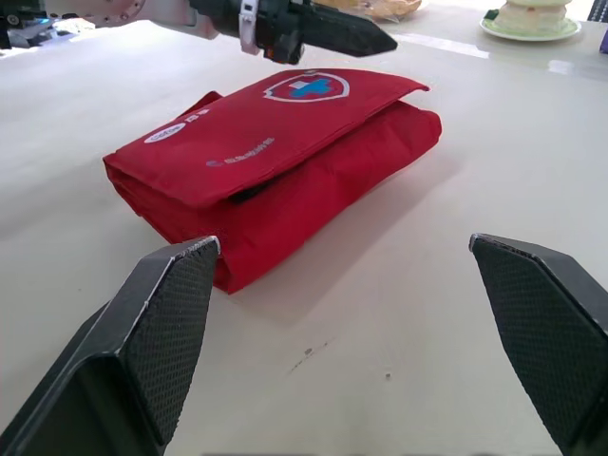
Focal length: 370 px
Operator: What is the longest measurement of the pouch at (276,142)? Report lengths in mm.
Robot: close to 194 millimetres
